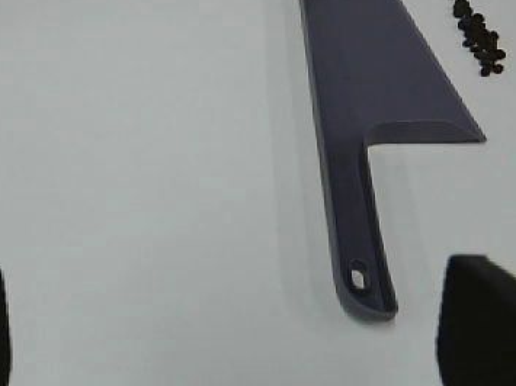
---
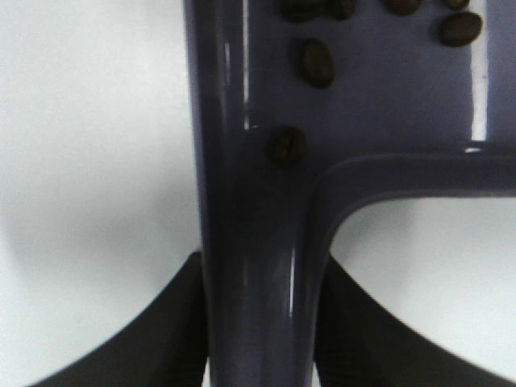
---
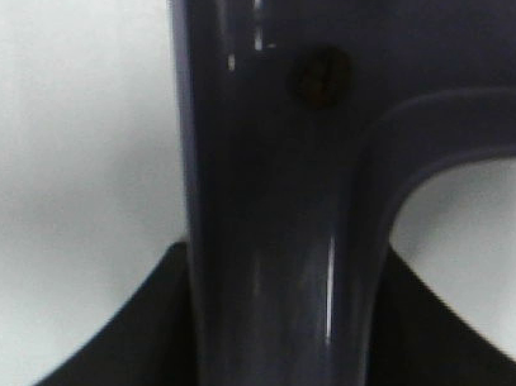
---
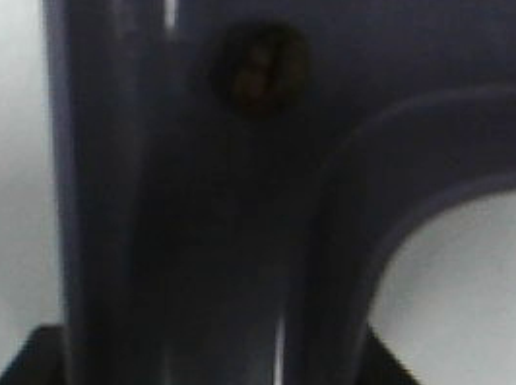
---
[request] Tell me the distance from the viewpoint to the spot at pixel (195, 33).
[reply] 10.7 cm from the camera.
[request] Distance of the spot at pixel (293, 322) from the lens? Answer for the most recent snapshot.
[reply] Roughly 12.2 cm from the viewpoint.
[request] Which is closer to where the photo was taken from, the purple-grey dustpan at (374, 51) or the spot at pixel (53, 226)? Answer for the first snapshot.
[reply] The spot at pixel (53, 226), I think.
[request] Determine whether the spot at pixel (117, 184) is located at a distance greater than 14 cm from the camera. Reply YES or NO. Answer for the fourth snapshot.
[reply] NO
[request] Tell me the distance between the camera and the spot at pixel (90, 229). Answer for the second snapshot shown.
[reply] Depth: 12.2 cm.
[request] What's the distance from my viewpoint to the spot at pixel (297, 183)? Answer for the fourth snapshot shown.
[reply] Roughly 11.5 cm.
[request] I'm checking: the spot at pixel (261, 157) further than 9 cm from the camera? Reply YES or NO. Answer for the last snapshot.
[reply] YES
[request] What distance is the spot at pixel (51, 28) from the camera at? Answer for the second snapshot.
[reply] It's 10.1 cm away.
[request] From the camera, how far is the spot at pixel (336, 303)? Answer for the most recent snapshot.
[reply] Somewhere near 12.2 cm.
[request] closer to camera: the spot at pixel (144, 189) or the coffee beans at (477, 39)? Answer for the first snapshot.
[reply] The spot at pixel (144, 189), I think.
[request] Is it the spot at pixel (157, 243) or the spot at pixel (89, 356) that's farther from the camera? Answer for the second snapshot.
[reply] The spot at pixel (157, 243) is more distant.
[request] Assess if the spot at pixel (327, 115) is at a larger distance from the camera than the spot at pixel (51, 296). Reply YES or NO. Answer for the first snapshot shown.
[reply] YES
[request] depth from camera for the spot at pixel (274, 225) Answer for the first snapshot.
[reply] The camera is 45.3 cm from the spot at pixel (274, 225).
